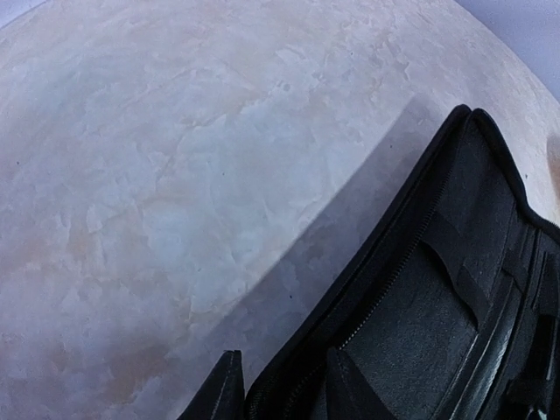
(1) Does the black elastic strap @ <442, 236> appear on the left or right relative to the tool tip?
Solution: From what I can see, right.
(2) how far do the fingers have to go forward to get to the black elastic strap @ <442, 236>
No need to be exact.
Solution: It's 6 centimetres.
